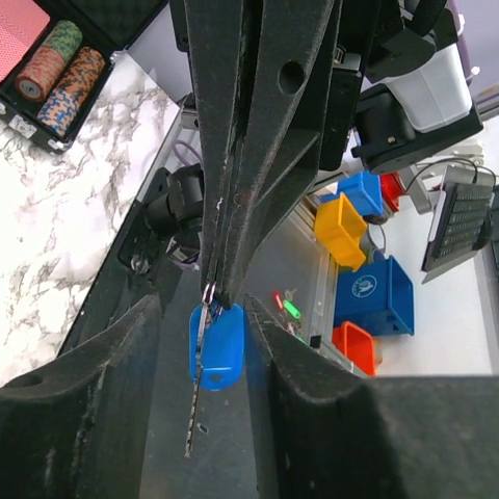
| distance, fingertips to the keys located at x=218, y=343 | 22 millimetres |
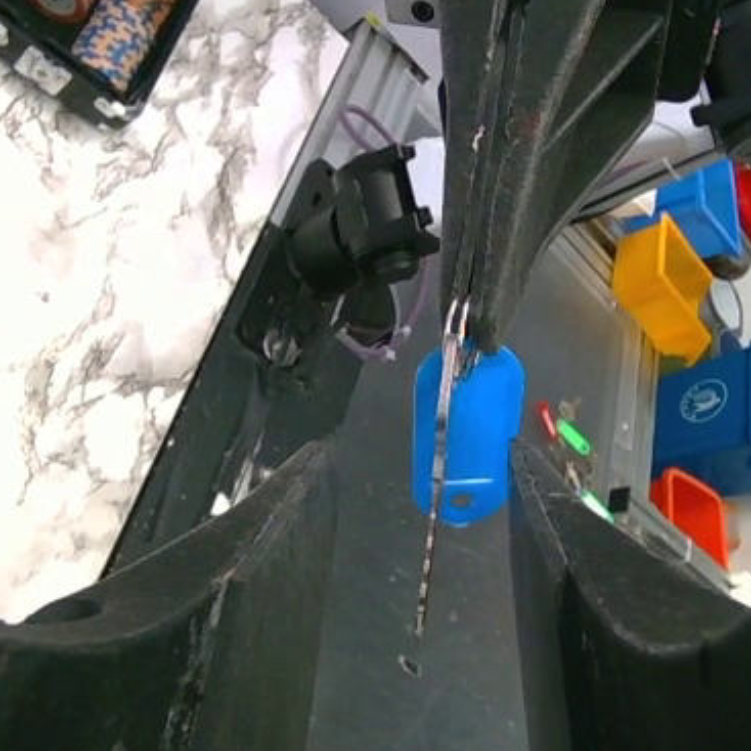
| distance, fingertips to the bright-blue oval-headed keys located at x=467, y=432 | 17 millimetres |
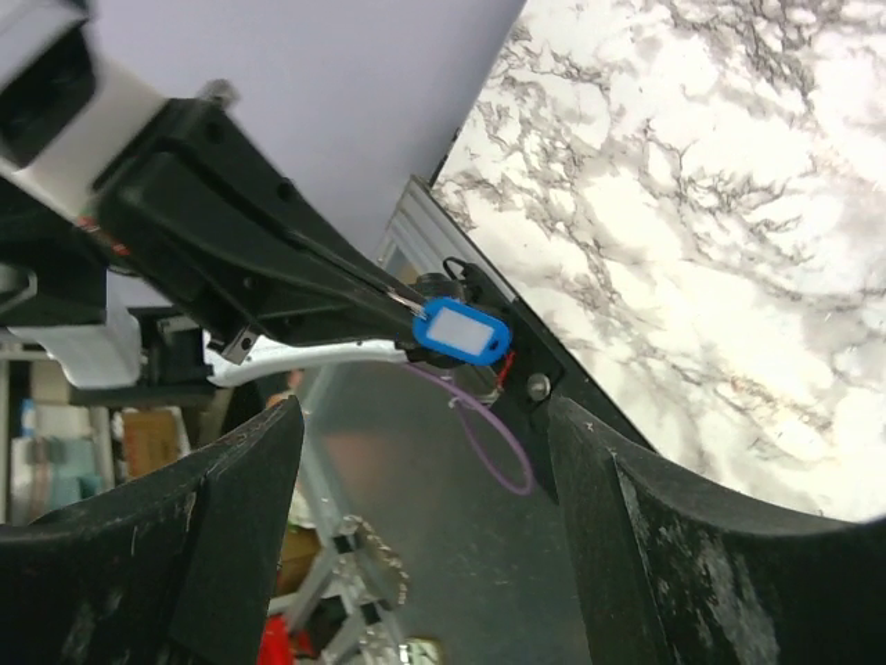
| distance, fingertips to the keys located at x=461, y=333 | 81 millimetres |
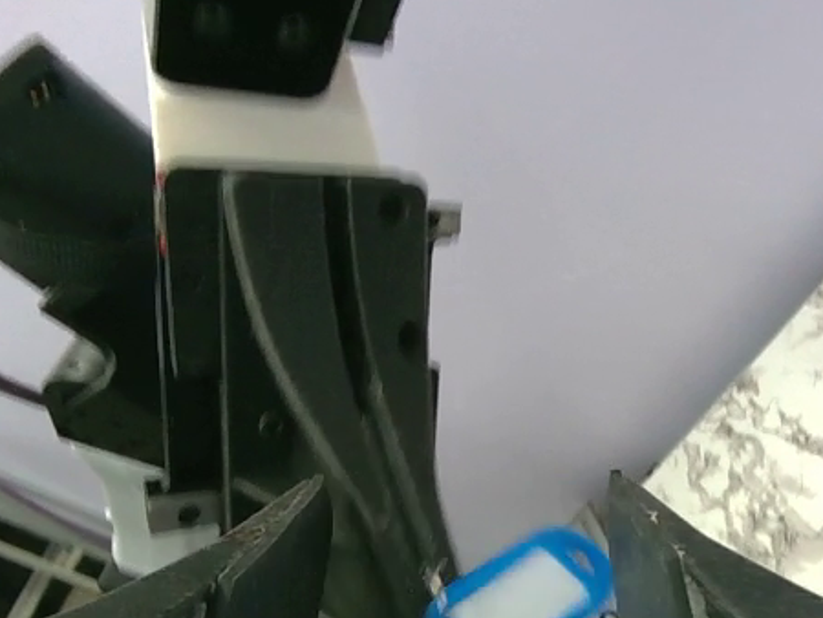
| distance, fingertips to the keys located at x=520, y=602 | 25 millimetres |
